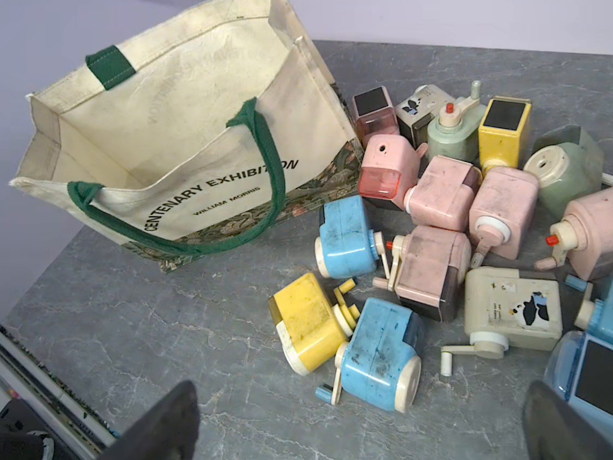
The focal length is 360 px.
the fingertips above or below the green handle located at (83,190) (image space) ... below
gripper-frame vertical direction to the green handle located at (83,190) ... down
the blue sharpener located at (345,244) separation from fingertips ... 32.1 centimeters
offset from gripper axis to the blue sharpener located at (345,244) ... left: 1.4 centimeters, down: 14.0 centimeters
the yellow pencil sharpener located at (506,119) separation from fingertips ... 39.4 centimeters
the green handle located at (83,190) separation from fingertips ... 33.0 centimeters
